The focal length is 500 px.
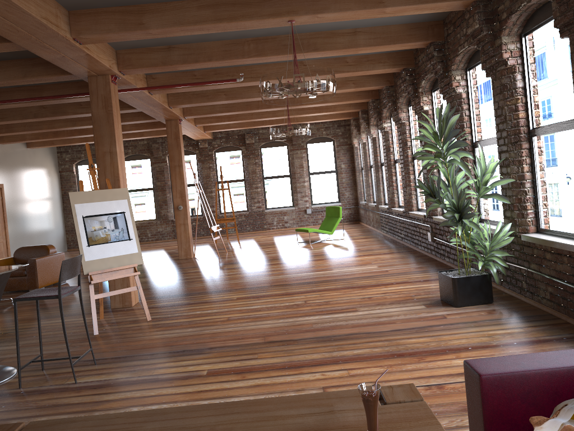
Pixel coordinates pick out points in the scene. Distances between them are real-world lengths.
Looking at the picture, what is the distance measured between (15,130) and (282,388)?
9887mm

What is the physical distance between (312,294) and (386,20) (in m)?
3.62

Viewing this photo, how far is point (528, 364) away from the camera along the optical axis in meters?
2.01

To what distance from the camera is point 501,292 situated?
553 cm

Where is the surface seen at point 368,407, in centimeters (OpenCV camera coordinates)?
(26, 69, 160)

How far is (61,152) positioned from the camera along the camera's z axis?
15691 millimetres

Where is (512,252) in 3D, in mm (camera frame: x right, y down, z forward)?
(2401, 635, 5285)

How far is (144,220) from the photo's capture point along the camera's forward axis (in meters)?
15.9

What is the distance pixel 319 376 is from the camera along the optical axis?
363 cm

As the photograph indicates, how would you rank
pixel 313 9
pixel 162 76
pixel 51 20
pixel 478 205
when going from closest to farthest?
1. pixel 51 20
2. pixel 313 9
3. pixel 478 205
4. pixel 162 76

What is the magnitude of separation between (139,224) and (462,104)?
11.8m

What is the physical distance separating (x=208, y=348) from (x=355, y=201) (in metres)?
11.8

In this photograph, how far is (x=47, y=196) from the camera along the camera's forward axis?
1480 centimetres

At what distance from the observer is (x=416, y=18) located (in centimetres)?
641

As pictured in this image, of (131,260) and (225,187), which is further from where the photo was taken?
(225,187)

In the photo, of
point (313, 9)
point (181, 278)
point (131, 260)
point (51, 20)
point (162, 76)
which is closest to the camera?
point (51, 20)

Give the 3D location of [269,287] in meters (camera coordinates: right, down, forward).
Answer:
(-0.25, 1.34, 7.03)

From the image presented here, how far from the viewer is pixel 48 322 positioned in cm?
613

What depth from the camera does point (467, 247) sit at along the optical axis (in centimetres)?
541

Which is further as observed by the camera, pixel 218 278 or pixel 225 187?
pixel 225 187

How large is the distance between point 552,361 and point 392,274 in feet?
16.8

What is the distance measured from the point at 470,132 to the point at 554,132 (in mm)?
1934

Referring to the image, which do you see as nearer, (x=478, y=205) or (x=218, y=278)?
(x=478, y=205)
